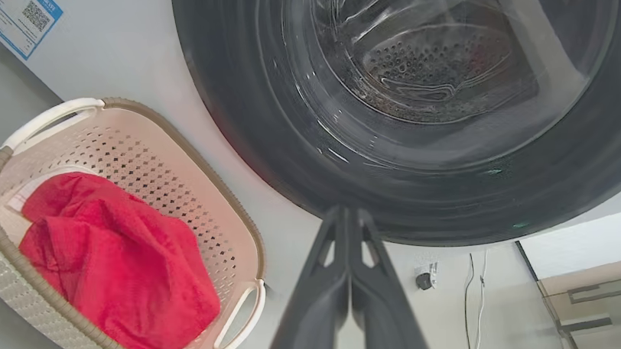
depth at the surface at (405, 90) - 39.5 cm.
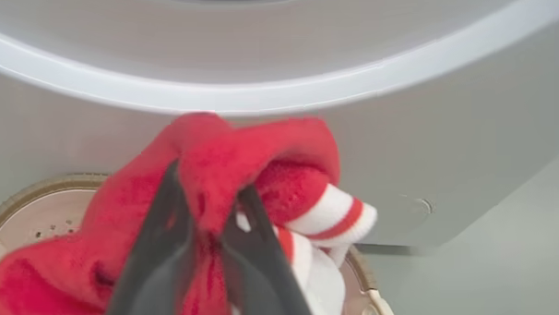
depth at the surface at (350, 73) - 29.9 cm.
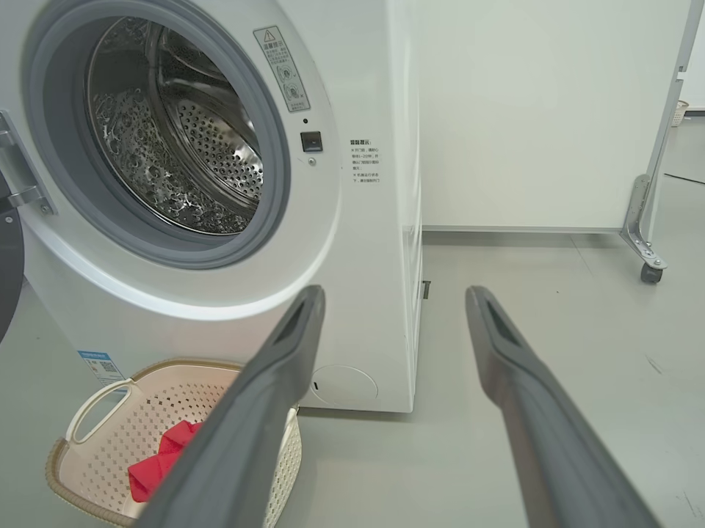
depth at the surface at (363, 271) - 45.6 cm.
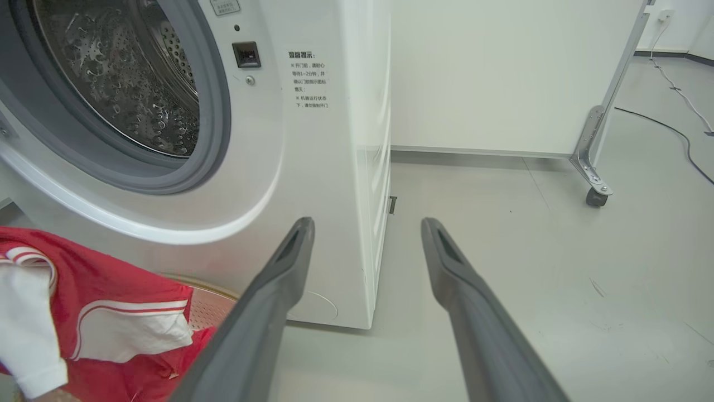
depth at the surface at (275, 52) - 22.3 cm.
